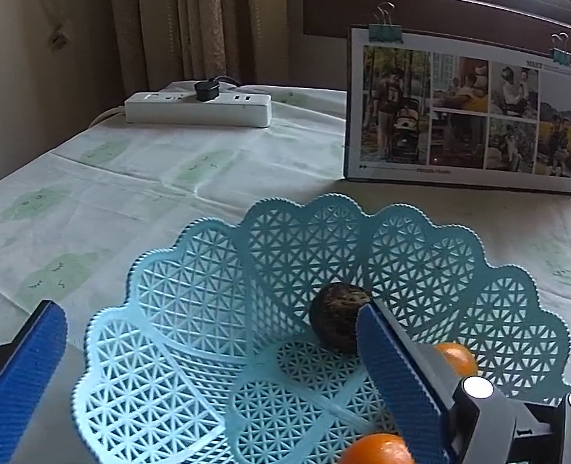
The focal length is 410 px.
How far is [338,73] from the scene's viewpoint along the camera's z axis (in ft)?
2.68

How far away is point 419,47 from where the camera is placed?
339 millimetres

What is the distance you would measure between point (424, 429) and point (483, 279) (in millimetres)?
155

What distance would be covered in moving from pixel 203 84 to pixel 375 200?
27.8 centimetres

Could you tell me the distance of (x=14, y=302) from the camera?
224 millimetres

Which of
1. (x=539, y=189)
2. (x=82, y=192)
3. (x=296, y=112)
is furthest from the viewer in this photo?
(x=296, y=112)

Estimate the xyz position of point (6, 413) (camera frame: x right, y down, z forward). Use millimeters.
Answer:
(-59, 42, 67)

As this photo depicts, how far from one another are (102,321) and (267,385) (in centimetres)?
9.0

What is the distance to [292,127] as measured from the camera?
477 millimetres

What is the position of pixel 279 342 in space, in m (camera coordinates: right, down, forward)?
(-0.002, 0.062, 0.223)

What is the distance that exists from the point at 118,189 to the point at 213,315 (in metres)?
0.19

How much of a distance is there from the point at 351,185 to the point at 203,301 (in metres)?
0.21

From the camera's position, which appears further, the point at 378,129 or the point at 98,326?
the point at 378,129

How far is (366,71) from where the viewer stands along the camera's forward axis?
34.8 centimetres

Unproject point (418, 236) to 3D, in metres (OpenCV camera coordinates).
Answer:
(0.080, 0.004, 0.233)

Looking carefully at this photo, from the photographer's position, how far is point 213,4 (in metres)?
0.65

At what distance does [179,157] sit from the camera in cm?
40.2

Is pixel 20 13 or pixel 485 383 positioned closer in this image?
pixel 485 383

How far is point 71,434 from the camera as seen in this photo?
0.531ft

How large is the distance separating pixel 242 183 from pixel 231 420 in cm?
23.0

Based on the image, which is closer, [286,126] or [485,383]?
[485,383]

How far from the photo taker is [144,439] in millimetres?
144

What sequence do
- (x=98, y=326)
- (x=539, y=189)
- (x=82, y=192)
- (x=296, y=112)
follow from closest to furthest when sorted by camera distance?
(x=98, y=326) < (x=82, y=192) < (x=539, y=189) < (x=296, y=112)
